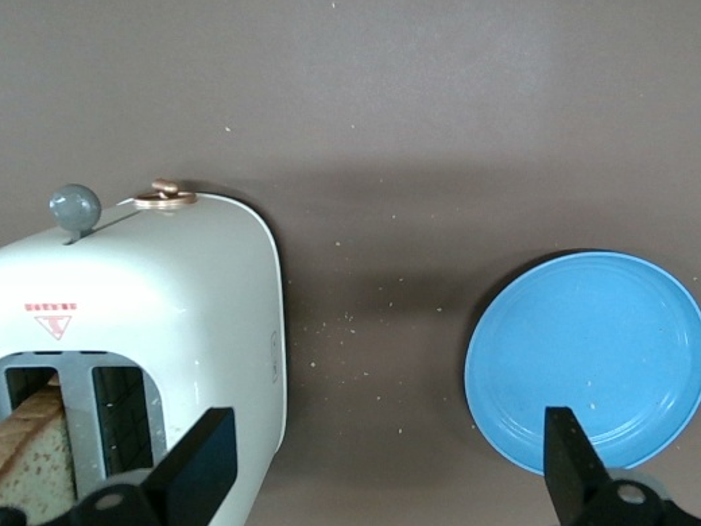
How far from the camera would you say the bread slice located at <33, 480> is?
around 245 mm

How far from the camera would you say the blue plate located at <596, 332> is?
around 429 mm

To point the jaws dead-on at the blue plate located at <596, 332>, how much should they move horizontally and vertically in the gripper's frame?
right: 151 mm, then down: 53 mm

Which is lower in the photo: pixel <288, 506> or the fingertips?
pixel <288, 506>

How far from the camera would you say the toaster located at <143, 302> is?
around 251 mm

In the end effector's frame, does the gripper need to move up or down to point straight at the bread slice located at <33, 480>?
down

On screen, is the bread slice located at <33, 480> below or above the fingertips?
below

